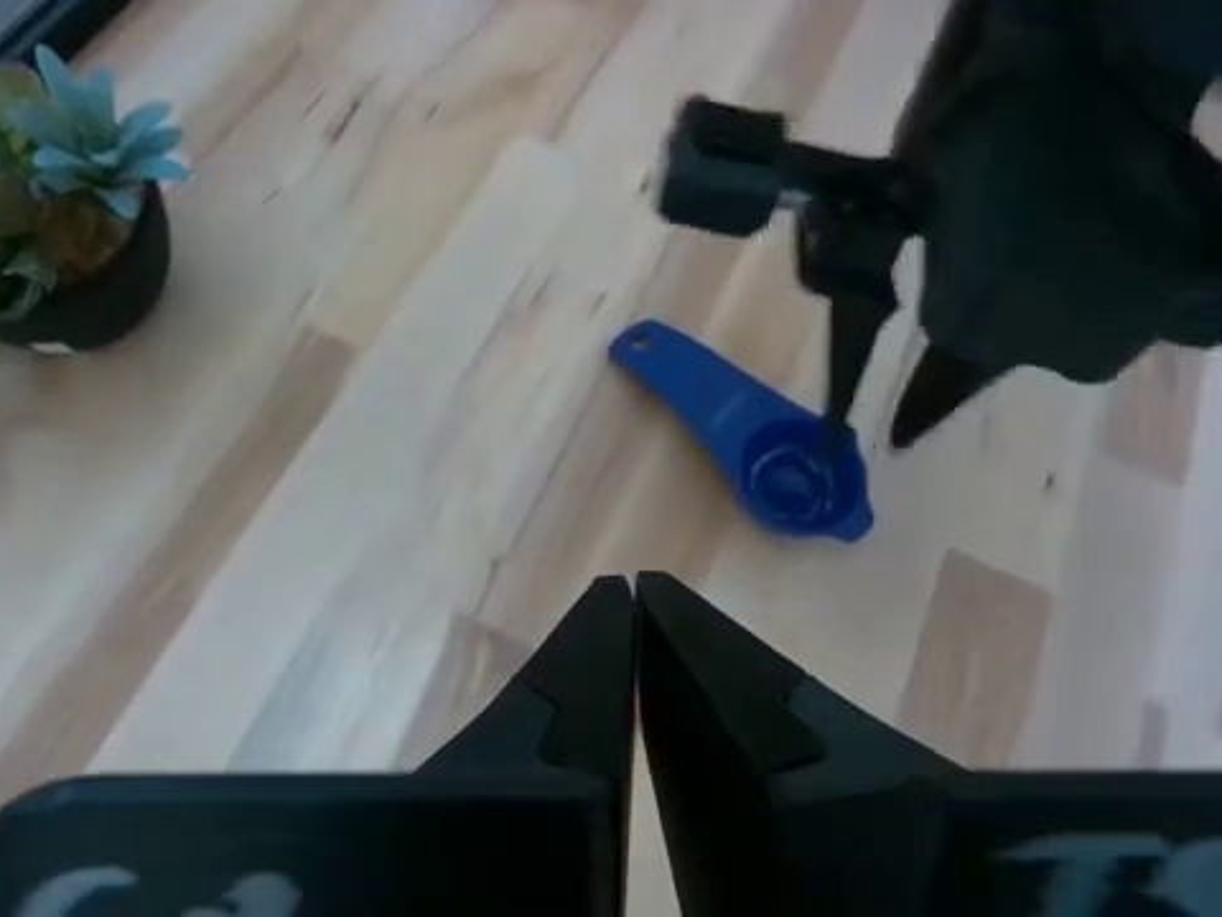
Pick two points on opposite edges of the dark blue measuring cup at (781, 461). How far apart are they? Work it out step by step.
Physical size ≈ 10.9 cm
Edge pixels: (643, 383), (873, 514)
Apparent size = √((873 - 643)² + (514 - 383)²) = 265 px
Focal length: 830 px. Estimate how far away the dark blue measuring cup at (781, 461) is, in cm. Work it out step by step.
Depth = focal length × physical size / apparent size = 830 × 10.9 / 265 = 34.1 cm
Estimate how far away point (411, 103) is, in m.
0.431
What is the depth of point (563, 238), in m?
0.402
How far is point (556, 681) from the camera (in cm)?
7.3
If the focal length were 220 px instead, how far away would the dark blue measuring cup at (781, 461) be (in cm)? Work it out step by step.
Depth = focal length × physical size / apparent size = 220 × 10.9 / 265 = 9.0 cm
